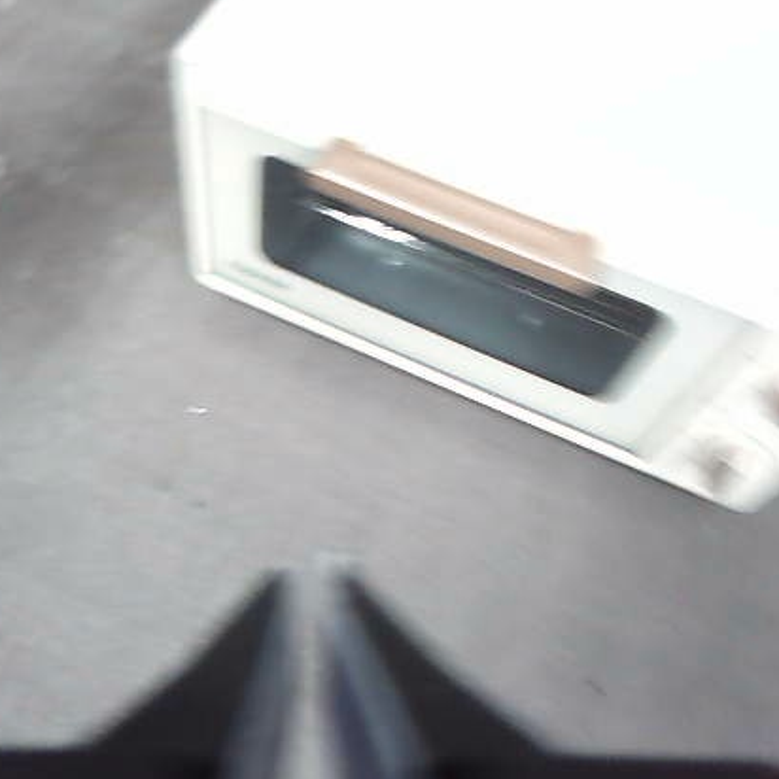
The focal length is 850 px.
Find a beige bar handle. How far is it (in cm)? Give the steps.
Pixel: (554, 254)
Edges: (319, 163), (592, 270)
Span in pixels = sqrt((592 - 319)**2 + (270 - 163)**2) = 293 px
True span ~ 13.0 cm
Distance from the camera = focal length * true span / span in pixels = 850 * 13.0 / 293 = 37.7 cm
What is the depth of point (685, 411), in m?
0.447
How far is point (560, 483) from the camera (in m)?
0.535
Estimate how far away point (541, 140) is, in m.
0.383
